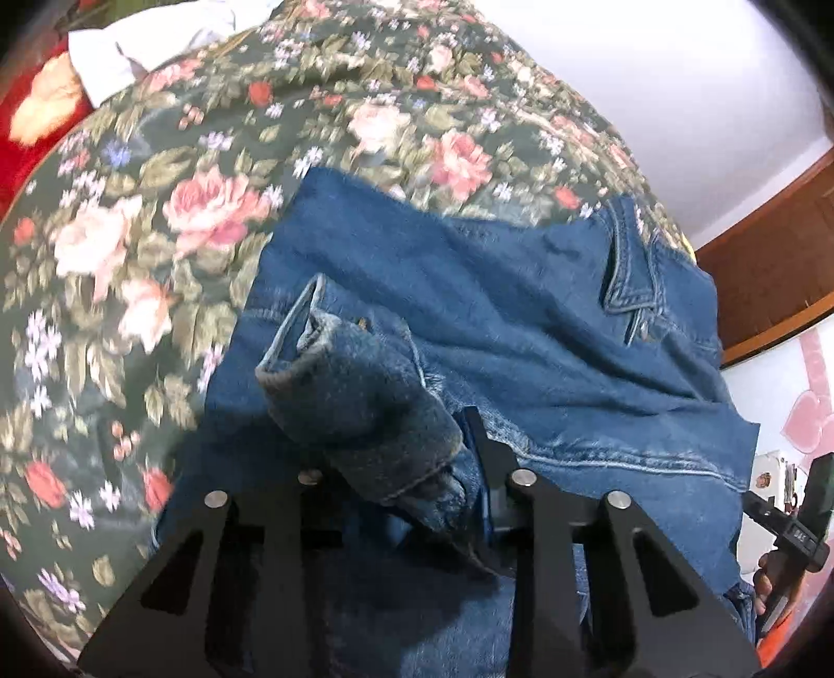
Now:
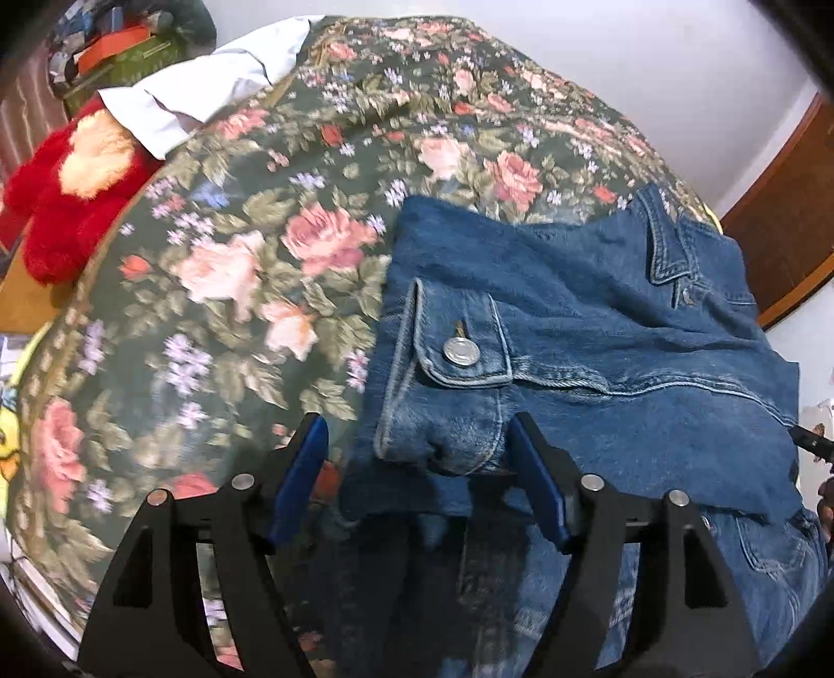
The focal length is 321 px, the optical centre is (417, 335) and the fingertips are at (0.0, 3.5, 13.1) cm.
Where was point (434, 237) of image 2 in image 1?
[326, 217]
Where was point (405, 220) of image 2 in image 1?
[299, 194]
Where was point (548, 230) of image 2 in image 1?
[484, 227]
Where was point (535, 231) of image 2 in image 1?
[466, 226]
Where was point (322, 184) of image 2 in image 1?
[229, 146]
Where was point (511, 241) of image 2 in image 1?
[425, 234]
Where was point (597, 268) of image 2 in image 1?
[536, 282]
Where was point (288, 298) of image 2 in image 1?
[153, 276]
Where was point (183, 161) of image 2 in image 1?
[102, 112]
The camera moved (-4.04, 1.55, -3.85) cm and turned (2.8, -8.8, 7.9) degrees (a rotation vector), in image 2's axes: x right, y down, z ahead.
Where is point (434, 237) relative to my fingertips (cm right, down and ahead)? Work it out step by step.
Match in image 1: (326, 217)
Lens distortion: too large to triangulate
Depth ~ 19.5 cm
Right of the camera ~ 1.1 cm
Down from the camera ~ -6.2 cm
From the fingertips = (right, down, depth) - fingertips = (1.1, -6.2, 19.5) - (0.0, 3.5, 13.1) = (1.1, -9.7, 6.4) cm
Between the fingers? no
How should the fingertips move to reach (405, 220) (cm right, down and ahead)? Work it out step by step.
Match in image 1: (299, 194)
Lens distortion: too large to triangulate
Depth ~ 20.0 cm
Right of the camera ~ -0.8 cm
Down from the camera ~ -7.5 cm
From the fingertips = (right, down, depth) - fingertips = (-0.8, -7.5, 20.0) - (0.0, 3.5, 13.1) = (-0.8, -11.0, 6.9) cm
Between the fingers? no
